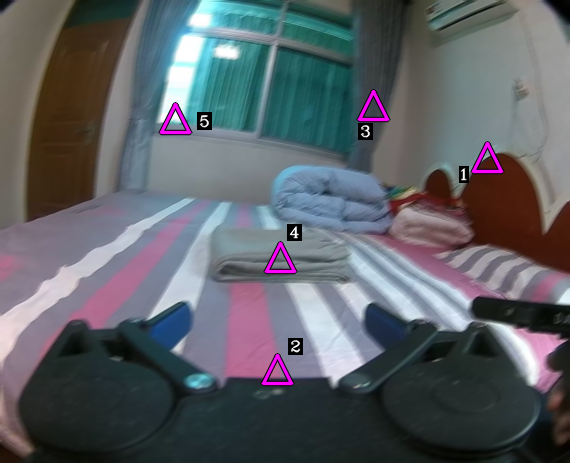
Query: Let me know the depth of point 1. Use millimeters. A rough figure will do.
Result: 1105
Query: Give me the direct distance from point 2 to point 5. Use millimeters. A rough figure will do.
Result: 2053
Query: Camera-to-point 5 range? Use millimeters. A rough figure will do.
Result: 1779
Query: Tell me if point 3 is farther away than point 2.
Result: yes
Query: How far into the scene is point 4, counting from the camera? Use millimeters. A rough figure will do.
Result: 485
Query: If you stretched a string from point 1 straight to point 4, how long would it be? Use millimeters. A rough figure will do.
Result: 1417
